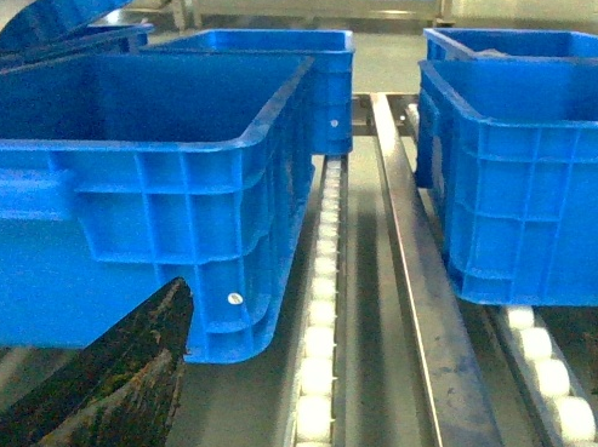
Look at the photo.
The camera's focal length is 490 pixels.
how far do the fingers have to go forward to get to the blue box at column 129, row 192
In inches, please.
6.7 in
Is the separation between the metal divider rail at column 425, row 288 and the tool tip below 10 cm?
no
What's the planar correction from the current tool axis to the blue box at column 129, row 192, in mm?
left by 141 mm, down by 78 mm
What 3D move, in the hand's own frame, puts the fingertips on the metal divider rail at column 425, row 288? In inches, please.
right by 1.9 in, down by 8.1 in, forward by 8.9 in
